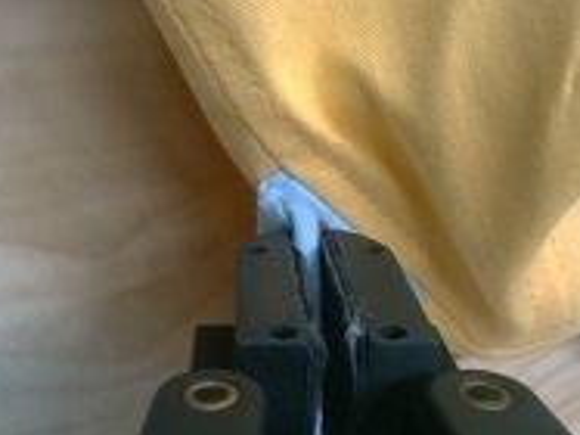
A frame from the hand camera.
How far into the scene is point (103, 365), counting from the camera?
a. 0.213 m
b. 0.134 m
b
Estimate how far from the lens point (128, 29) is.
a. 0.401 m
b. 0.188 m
b
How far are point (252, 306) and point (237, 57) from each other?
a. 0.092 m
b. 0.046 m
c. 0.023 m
b
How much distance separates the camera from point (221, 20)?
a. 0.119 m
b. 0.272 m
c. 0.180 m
a
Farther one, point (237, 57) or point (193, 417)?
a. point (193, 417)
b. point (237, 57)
b
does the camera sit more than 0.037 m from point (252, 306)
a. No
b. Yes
b
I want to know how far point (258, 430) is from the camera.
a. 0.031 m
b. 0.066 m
b
